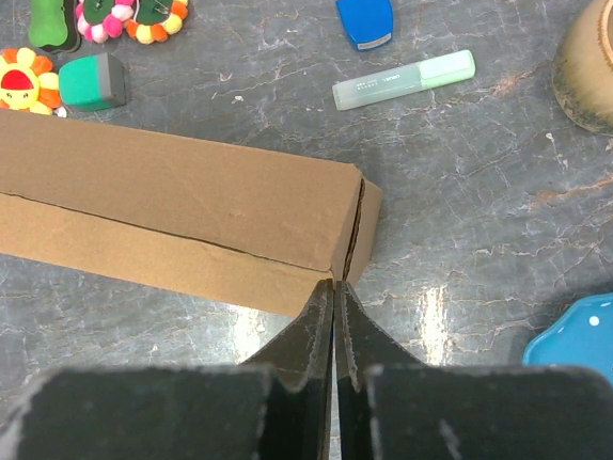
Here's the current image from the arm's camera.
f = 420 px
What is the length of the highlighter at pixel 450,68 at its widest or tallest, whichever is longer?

Around 11.6 cm

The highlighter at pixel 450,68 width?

Around 2.2 cm

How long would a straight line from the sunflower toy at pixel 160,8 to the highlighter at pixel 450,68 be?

Around 25.9 cm

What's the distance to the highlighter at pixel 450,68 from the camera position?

Around 33.5 cm

